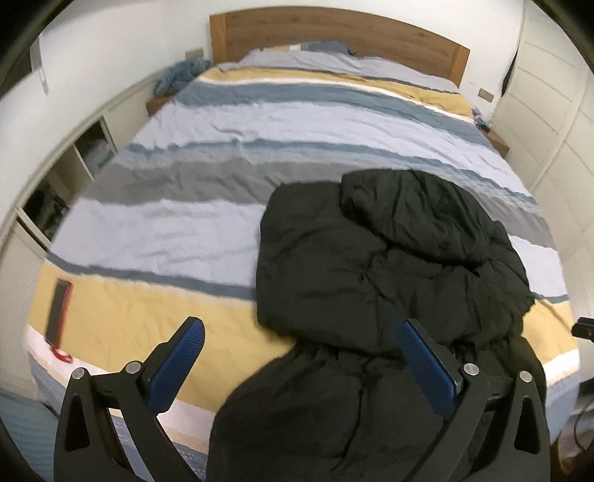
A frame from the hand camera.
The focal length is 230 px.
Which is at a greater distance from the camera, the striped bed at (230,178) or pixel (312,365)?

The striped bed at (230,178).

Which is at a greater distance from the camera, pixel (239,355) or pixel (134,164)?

Pixel (134,164).

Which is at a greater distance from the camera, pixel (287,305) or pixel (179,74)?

Pixel (179,74).

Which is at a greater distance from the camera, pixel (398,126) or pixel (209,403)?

Pixel (398,126).

